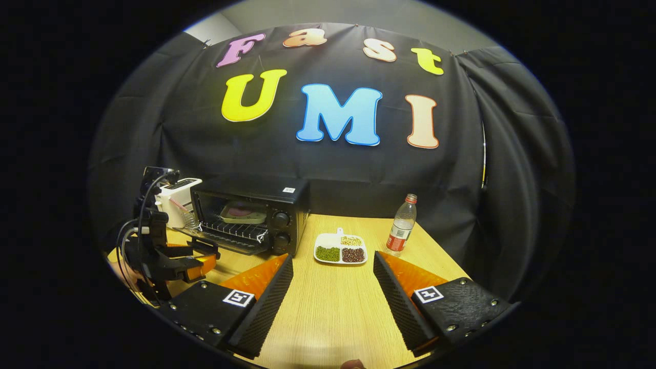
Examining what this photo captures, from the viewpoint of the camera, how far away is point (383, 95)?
54.9cm

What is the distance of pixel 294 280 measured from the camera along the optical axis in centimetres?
32.8

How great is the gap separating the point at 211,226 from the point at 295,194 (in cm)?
30.1

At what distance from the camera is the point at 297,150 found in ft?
2.023

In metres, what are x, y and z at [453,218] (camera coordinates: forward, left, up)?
(0.663, -0.653, -0.175)

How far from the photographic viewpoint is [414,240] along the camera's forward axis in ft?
1.783

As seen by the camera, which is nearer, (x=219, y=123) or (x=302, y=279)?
(x=302, y=279)

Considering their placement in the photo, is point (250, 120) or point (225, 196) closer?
point (225, 196)

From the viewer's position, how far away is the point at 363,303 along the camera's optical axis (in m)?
0.265

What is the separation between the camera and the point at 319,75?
1.730ft

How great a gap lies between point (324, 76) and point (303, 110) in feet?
0.666

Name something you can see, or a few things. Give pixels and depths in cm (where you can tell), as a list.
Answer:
- oven (292,205): 36.1 cm
- dish (243,213)

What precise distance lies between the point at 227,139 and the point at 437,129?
95.2 centimetres

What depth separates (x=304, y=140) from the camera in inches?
23.72

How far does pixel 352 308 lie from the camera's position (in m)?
0.249

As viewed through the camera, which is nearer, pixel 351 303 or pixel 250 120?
pixel 351 303

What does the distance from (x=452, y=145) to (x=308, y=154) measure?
674 millimetres

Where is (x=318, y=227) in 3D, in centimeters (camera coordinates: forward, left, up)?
(60.5, 3.9, -16.6)
